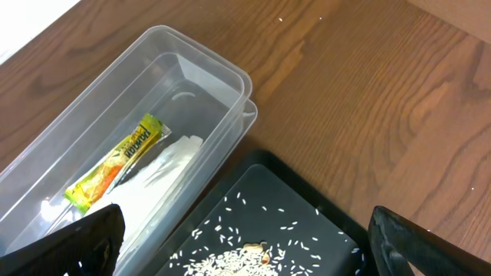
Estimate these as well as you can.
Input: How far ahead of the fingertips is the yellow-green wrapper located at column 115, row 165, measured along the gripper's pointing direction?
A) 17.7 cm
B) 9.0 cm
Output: A
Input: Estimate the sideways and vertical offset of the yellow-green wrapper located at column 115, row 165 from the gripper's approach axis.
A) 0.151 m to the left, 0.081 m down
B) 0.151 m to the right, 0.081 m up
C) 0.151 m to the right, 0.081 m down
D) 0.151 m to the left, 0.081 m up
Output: A
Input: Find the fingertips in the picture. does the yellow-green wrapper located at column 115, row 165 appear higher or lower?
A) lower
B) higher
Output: B
